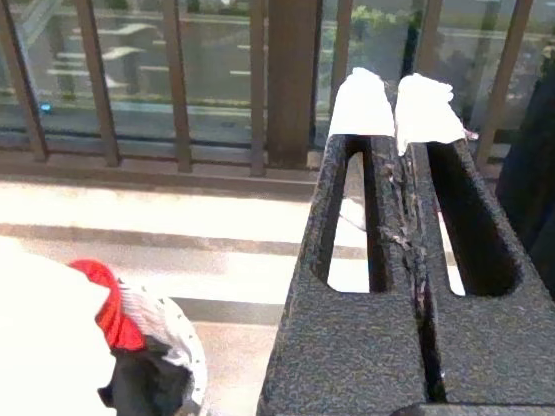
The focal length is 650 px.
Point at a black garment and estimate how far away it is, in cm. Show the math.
Location: (144, 393)
Opposite edges: (101, 390), (174, 412)
Size in pixels = √((174 − 101)² + (412 − 390)²) = 76 px
Physical size ≈ 9.9 cm
Distance = focal length × physical size ÷ size in pixels = 650 × 9.9 ÷ 76 = 84.7 cm
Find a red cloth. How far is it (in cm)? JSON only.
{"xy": [121, 330], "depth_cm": 87.0}
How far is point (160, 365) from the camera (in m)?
0.824
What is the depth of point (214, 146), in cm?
115.2
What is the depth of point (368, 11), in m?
0.971
